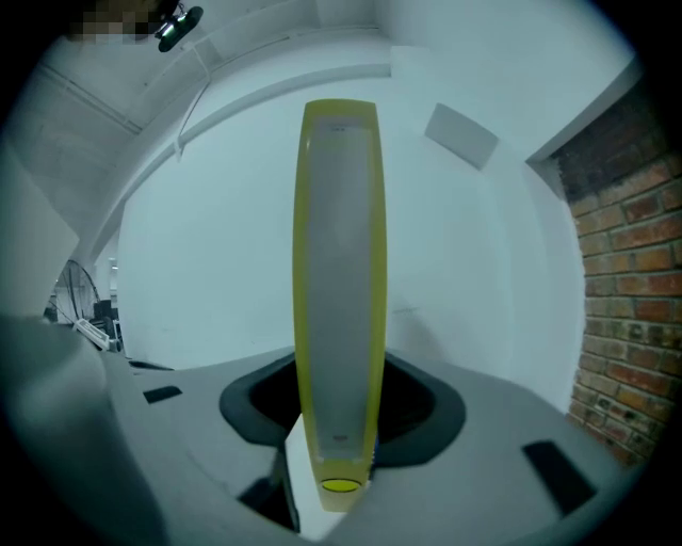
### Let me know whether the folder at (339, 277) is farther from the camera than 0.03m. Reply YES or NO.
YES

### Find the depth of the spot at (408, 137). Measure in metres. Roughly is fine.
About 0.44m from the camera.

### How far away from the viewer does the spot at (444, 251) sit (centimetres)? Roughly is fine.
Roughly 40cm from the viewpoint.

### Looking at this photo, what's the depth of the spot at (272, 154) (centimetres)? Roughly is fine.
49cm, roughly.

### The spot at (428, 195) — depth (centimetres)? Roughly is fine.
Its depth is about 42cm.

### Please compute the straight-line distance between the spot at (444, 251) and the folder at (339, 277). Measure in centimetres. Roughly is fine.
44cm

